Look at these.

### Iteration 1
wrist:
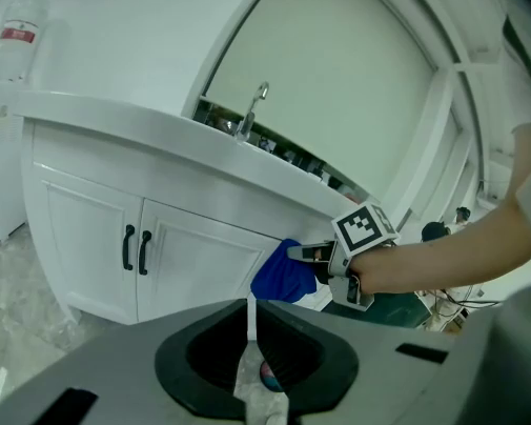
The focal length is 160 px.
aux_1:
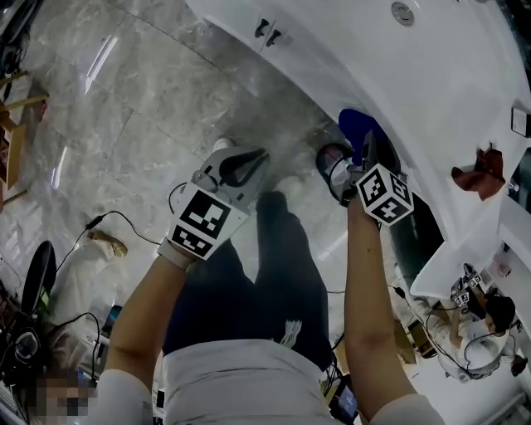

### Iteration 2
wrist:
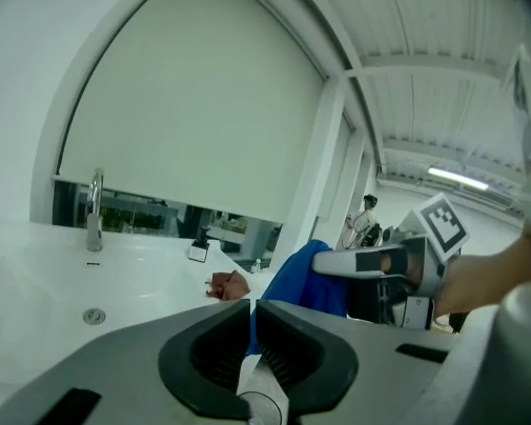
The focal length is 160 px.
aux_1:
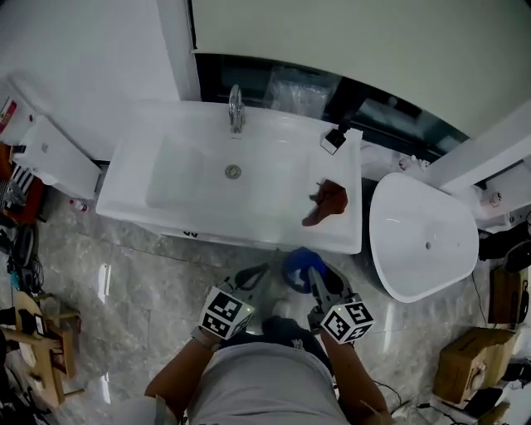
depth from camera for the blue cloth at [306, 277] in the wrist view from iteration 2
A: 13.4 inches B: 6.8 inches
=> B
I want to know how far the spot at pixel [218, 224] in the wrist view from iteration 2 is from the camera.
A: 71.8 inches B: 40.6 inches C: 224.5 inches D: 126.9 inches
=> B
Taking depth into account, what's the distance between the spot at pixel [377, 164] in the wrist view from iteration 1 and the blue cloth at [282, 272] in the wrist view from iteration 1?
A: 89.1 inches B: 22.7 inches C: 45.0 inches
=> C
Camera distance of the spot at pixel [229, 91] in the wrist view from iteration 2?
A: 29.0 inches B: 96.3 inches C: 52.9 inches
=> A
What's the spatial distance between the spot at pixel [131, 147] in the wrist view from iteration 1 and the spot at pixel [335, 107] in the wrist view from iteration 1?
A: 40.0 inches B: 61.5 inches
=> A
